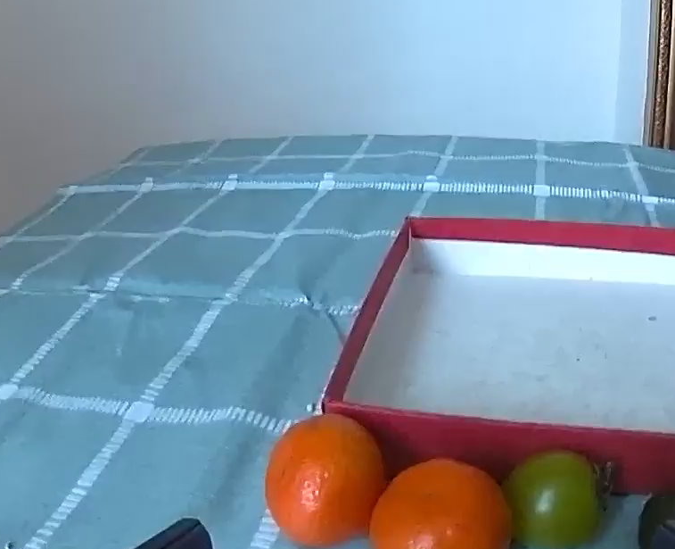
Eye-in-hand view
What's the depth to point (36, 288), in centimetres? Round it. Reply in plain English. Point (36, 288) is at a depth of 43 cm.
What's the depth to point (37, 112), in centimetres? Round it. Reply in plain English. Point (37, 112) is at a depth of 91 cm.
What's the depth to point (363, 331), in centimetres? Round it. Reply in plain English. Point (363, 331) is at a depth of 29 cm.
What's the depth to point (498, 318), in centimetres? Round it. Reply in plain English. Point (498, 318) is at a depth of 34 cm.
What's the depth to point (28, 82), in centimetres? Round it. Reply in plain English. Point (28, 82) is at a depth of 89 cm.
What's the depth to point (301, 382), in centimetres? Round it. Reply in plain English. Point (301, 382) is at a depth of 31 cm.
